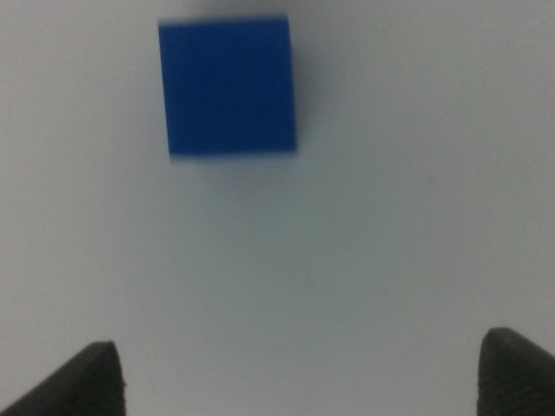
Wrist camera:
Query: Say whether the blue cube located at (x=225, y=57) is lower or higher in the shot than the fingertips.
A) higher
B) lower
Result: A) higher
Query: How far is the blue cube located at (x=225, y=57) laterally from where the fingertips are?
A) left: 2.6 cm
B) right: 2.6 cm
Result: A) left: 2.6 cm
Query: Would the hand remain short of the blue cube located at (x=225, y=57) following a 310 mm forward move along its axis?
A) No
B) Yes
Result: A) No
